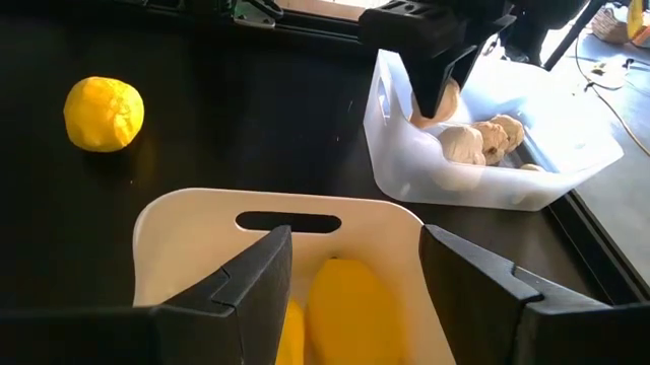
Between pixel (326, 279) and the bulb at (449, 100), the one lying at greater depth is the bulb at (449, 100).
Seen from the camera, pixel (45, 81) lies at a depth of 30.1 cm.
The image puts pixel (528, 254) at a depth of 28.7 cm.
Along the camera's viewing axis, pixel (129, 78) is 32.7 cm out.
